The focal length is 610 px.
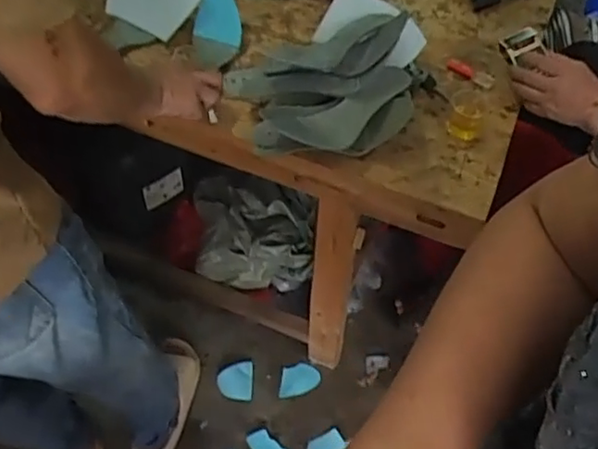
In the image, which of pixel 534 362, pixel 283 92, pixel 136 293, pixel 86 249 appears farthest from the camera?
pixel 136 293

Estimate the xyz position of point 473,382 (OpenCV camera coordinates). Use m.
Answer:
(0.091, 0.082, 0.316)

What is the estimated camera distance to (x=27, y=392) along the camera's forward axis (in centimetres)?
101.6

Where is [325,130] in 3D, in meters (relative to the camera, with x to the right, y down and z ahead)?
(0.038, -0.135, 0.874)

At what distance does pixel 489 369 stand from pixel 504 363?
0.010 meters

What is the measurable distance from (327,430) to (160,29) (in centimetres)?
90.9

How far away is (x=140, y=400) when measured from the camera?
1129 millimetres

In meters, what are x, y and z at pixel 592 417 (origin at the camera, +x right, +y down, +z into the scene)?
(0.090, 0.059, 0.186)

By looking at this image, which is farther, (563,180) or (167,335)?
(167,335)

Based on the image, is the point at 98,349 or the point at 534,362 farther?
the point at 98,349

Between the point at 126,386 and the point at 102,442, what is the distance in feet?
1.113

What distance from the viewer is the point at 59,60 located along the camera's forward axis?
546 mm

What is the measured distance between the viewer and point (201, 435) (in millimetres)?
1326

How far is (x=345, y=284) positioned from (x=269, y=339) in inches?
13.56

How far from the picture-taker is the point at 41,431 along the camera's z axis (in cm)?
110.5

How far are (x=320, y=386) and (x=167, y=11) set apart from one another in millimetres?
867

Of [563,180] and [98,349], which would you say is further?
[98,349]

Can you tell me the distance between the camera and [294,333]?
141.6cm

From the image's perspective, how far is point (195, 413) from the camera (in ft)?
4.418

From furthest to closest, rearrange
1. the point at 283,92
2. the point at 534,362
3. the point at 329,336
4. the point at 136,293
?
the point at 136,293
the point at 329,336
the point at 283,92
the point at 534,362

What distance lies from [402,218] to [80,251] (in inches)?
17.89

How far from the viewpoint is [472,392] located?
0.315m

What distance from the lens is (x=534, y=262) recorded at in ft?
1.136
